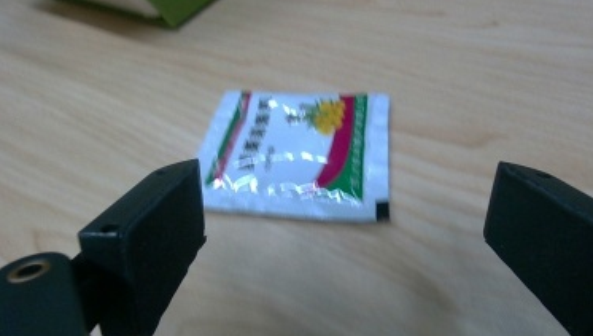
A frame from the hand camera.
what depth is the sachet at (294, 155) at
Report lengths in centimeters. Roughly is fine.
15 centimeters
I want to know how far the point at (189, 231) is from the sachet at (294, 155). Report lengths in centimeters. Roughly is fine.
7 centimeters
I'd like the distance from the camera to the point at (132, 277). Report lengths in centimeters. Roughly is fine.
6 centimeters
